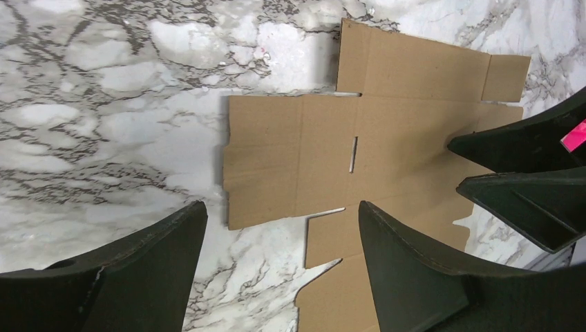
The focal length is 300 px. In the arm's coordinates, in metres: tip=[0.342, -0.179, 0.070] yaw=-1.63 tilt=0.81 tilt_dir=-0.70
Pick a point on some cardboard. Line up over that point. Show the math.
Cardboard: at (324, 152)
Spot straight below the gripper: (238, 180)
Error right in the picture ≈ 0.068 m
Error up in the picture ≈ 0.012 m
Picture right, in the arm's axes = (cos(yaw), sin(yaw)) = (cos(-1.63), sin(-1.63)) = (-0.059, -0.998)
Picture up, in the arm's axes = (-sin(yaw), cos(yaw)) = (0.998, -0.059)
Move = error right * picture right + error up * picture up = 0.068 * (-0.059, -0.998) + 0.012 * (0.998, -0.059) = (0.008, -0.069) m
Target = tip + move = (0.342, -0.179) + (0.008, -0.069) = (0.350, -0.248) m
Distance to move = sqrt(0.008^2 + (-0.069)^2) = 0.069 m
Lined up to begin with (within 0.02 m)? 0.069 >= 0.02, so no
